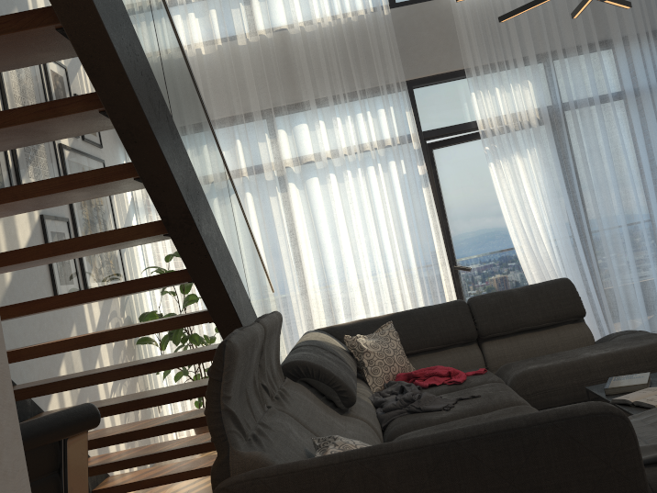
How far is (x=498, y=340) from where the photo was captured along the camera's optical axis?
4753 mm

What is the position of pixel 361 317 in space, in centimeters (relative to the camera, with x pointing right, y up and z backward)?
(27, -56, -653)

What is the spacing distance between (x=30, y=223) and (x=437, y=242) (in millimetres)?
3125

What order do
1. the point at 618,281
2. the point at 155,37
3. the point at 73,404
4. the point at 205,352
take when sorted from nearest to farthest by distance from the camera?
the point at 155,37 → the point at 205,352 → the point at 73,404 → the point at 618,281

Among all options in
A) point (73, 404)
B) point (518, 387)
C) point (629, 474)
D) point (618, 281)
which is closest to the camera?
point (629, 474)

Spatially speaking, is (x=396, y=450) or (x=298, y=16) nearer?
(x=396, y=450)

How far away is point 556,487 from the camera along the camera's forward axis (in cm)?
196

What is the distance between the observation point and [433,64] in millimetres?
6603

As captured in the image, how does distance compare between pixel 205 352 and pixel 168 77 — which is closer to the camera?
pixel 168 77

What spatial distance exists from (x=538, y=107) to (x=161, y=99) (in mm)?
4463

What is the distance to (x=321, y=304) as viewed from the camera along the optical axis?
6.41 meters

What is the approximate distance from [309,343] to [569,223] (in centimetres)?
306

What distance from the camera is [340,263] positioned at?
644cm

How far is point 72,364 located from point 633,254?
426 cm

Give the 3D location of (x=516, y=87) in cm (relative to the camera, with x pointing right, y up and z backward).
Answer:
(149, 126, -638)

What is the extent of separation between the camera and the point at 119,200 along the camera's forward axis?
6.29 metres

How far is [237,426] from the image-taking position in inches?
86.5

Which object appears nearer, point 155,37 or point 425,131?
point 155,37

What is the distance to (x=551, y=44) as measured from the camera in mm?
6440

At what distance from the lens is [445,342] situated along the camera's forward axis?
4.73 meters

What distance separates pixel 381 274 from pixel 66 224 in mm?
2571

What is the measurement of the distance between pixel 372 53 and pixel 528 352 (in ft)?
9.85

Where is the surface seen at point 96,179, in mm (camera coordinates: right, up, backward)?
(-729, 212, -2586)
